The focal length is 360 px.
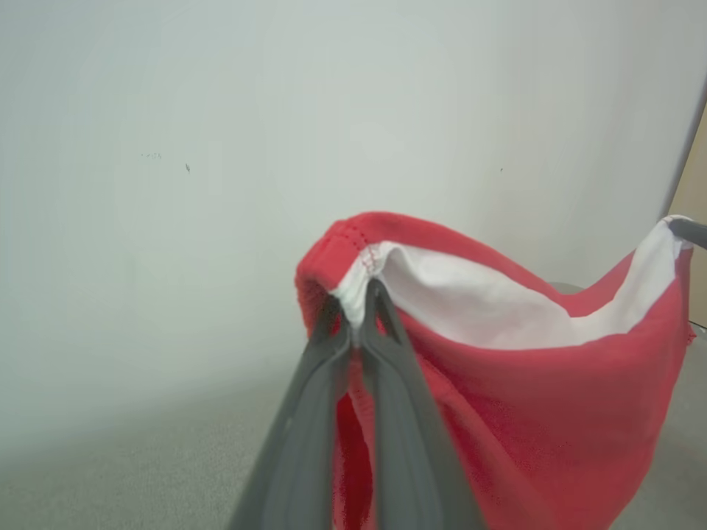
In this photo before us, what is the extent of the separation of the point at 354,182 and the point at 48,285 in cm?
44.2

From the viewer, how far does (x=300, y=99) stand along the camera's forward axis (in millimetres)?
504

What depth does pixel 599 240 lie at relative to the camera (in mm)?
999

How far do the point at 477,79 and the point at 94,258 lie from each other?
0.655 meters

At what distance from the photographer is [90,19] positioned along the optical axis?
367mm

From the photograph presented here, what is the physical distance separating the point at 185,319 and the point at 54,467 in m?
0.236

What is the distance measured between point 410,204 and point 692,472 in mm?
515

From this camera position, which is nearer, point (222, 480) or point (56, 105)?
point (222, 480)

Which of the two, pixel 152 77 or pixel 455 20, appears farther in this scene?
pixel 455 20

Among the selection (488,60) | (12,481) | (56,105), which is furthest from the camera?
(488,60)

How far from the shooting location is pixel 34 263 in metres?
0.405

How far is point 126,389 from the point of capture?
1.647ft

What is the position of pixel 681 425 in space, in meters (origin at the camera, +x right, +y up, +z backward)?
(0.380, -0.186, -0.388)

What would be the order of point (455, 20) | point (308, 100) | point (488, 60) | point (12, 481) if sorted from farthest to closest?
point (488, 60), point (455, 20), point (308, 100), point (12, 481)

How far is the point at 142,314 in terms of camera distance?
0.486m

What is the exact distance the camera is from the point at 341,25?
489 mm

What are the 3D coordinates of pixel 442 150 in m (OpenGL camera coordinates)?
(0.159, 0.206, -0.647)

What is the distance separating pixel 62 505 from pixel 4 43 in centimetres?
44.8

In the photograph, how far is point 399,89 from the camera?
0.566 metres

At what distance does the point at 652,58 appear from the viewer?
82.7 centimetres

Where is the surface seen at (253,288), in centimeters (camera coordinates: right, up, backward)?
(-15.8, -3.6, -56.1)

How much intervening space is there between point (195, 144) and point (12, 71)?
19.1 centimetres

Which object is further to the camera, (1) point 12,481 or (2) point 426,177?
(2) point 426,177
